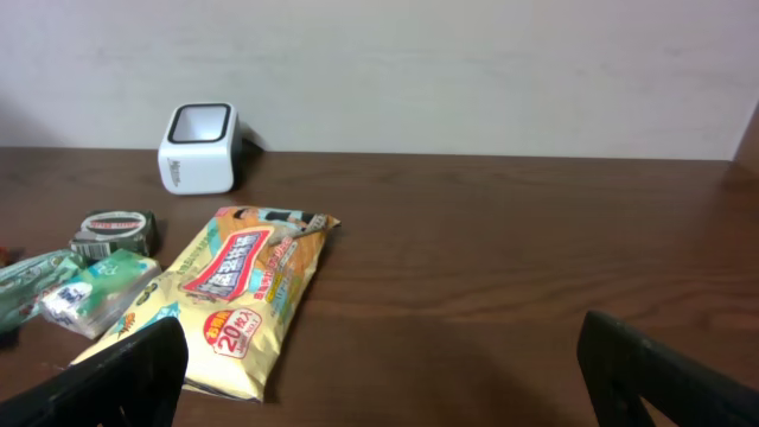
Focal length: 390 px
**If you kept only the pixel columns with index above width / 2, would the scanner at 199,150 still be visible?**
No

**To close the horizontal gap between the scanner at 199,150 and the gripper by moving only the gripper, should it be shifted left or right?**
Left

**Would lifting the bag at 243,291 straight up in the picture leave it on the right side of the image?**
No

**Which way does the bag at 243,291 travel if it's shoved inward, toward the photo's middle, left or right?**
Right

